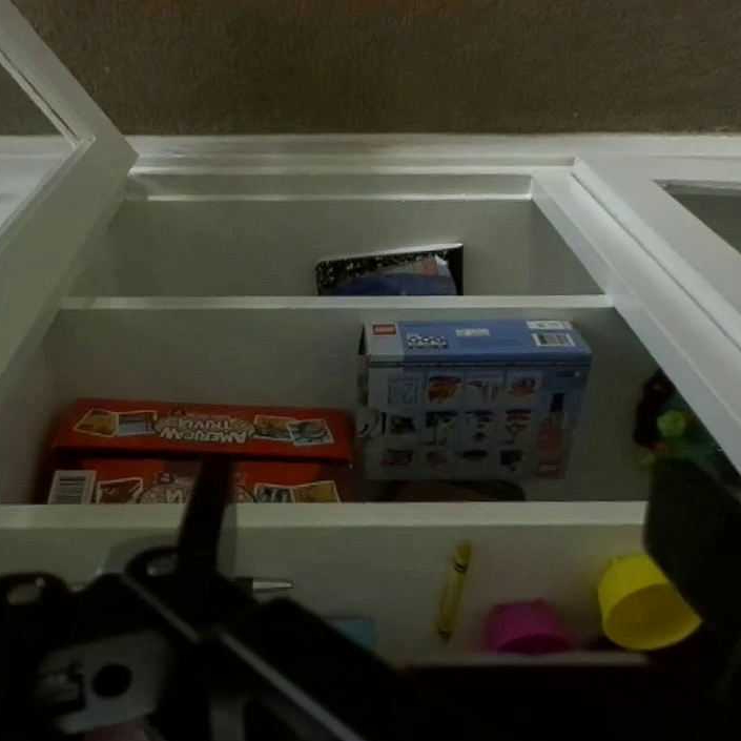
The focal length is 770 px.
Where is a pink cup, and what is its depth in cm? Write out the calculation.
Pixel: (528, 629)
Endpoints: (484, 627), (567, 627)
Size in the image = 567 - 484 = 83 px
True size ≈ 5.1 cm
Depth = focal length * true size / size in the image = 770 * 5.1 / 83 = 47.3 cm
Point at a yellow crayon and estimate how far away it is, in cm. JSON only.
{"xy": [454, 590], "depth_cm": 48.9}
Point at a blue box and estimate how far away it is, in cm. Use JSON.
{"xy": [474, 398], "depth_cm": 70.2}
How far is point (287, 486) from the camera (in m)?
0.682
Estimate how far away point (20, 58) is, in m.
0.798
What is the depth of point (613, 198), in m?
0.779
